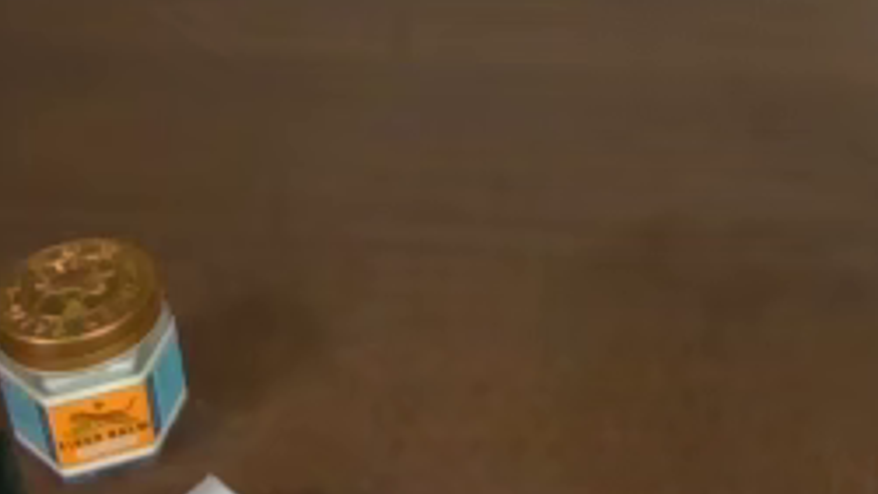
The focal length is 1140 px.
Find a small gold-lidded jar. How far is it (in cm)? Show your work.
Pixel: (85, 324)
Edge pixels: (56, 245), (117, 464)
Span in pixels = √((117 − 56)² + (464 − 245)²) = 227 px
Actual span ≈ 5.8 cm
Distance = focal length × actual span / span in pixels = 1140 × 5.8 / 227 = 29.1 cm
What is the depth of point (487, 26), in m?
0.528
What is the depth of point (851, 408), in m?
0.335
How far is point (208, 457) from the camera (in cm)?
30.1
